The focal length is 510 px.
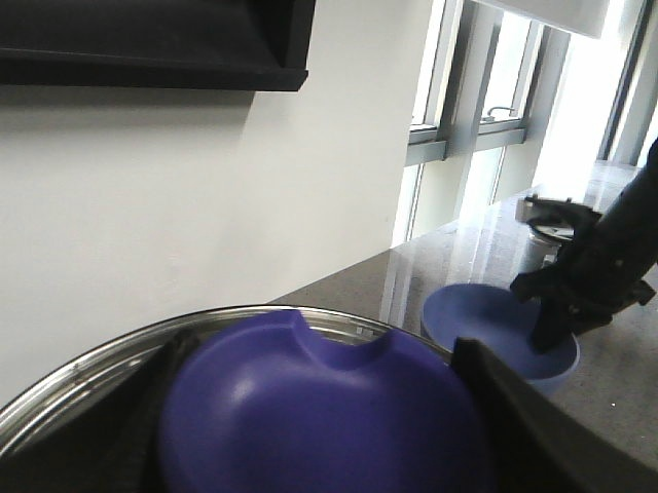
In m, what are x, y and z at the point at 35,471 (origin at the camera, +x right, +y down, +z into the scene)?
(-0.035, 0.030, 0.061)

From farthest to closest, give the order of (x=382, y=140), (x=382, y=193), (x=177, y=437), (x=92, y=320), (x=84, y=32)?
(x=382, y=193)
(x=382, y=140)
(x=92, y=320)
(x=84, y=32)
(x=177, y=437)

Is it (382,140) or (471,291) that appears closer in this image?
(471,291)

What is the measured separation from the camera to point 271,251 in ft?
2.194

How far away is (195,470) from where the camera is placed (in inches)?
2.97

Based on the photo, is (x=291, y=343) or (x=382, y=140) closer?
(x=291, y=343)

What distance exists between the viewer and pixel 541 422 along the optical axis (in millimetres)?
75

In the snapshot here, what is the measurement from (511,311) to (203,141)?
0.376 meters

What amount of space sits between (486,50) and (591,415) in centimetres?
131.7

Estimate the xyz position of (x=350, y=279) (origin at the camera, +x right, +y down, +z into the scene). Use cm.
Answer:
(3.2, 8.4, 78.8)

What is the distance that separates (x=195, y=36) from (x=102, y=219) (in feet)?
0.600

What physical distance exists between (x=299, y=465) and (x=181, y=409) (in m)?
0.021

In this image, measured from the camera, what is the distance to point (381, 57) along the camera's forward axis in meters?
0.720

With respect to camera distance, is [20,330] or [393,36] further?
[393,36]

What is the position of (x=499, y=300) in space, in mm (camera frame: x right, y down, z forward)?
(186, 82, 558)

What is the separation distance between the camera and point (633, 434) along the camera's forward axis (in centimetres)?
53.0

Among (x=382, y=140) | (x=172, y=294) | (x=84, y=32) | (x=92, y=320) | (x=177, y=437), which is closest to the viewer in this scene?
(x=177, y=437)

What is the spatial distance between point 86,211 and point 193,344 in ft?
1.301

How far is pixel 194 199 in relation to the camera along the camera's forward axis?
0.539 metres

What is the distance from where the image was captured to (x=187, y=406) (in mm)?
83

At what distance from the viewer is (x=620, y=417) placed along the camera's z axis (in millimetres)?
554

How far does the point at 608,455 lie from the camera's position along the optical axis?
2.64 inches

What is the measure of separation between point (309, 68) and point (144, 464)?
58.6 centimetres
